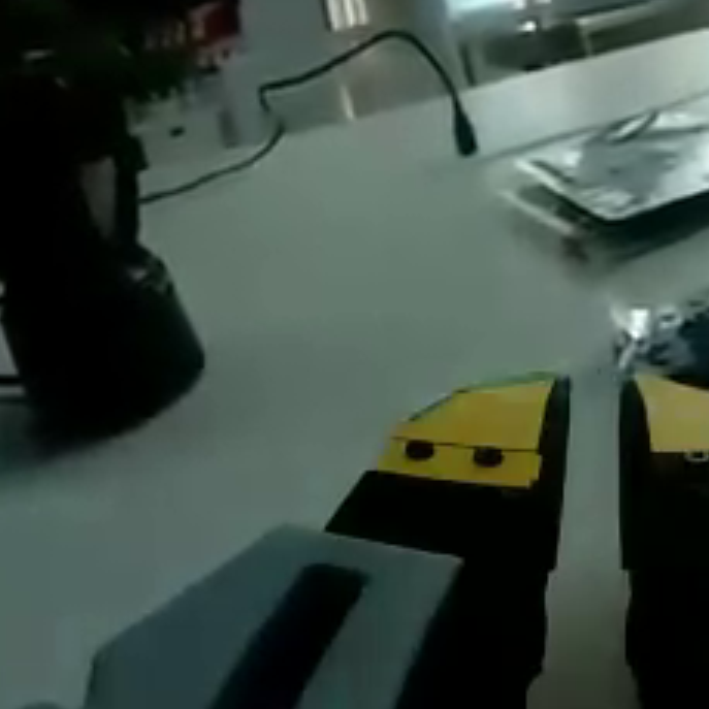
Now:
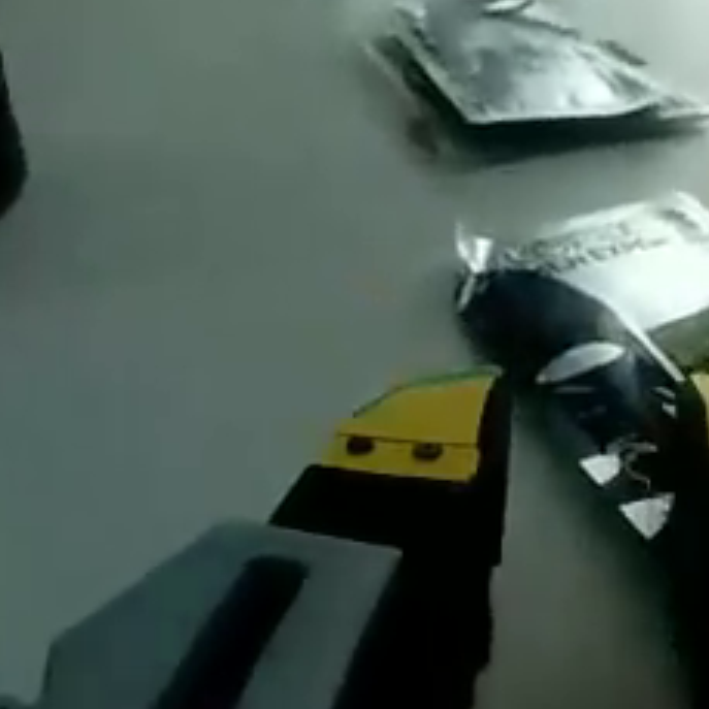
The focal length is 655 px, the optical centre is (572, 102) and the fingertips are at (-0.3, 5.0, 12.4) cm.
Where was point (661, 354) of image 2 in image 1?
out of view
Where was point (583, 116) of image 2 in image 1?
out of view
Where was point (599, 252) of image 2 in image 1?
out of view
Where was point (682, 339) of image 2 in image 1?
out of view
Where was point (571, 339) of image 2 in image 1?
out of view
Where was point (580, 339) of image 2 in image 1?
out of view
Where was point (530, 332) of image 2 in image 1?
[691, 367]
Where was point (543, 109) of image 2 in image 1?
[680, 192]
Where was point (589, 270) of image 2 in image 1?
out of view
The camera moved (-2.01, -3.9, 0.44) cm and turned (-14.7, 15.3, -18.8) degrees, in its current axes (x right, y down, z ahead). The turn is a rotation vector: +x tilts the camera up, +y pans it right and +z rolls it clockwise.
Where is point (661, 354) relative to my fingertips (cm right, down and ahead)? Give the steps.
Same point in image 1: out of view, so can't triangulate
Depth by eye: about 18.2 cm
Right of the camera: about 2.6 cm
Down from the camera: about 7.5 cm
From the fingertips = (right, down, depth) - fingertips = (2.6, 7.5, 18.2) - (-0.3, 5.0, 12.4) = (2.9, 2.5, 5.8) cm
Between the fingers? no
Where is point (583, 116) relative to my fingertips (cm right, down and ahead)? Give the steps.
Same point in image 1: out of view, so can't triangulate
Depth by eye: about 31.0 cm
Right of the camera = (x - centre x) * depth / focal length = (583 - 572) * 31.0 / 655 = 0.5 cm
Down from the camera = (y - centre y) * depth / focal length = (116 - 102) * 31.0 / 655 = 0.7 cm
From the fingertips = (right, down, depth) - fingertips = (0.5, 0.7, 31.0) - (-0.3, 5.0, 12.4) = (0.8, -4.3, 18.6) cm
Between the fingers? no
